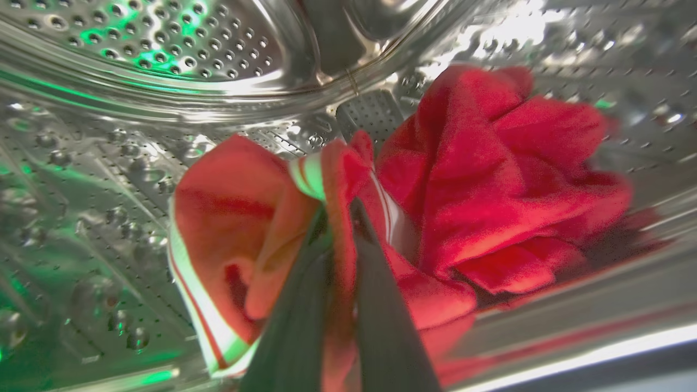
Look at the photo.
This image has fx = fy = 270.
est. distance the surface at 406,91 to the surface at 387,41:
5.9 cm.
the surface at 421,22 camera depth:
28.2 cm.
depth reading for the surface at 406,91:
29.8 cm.
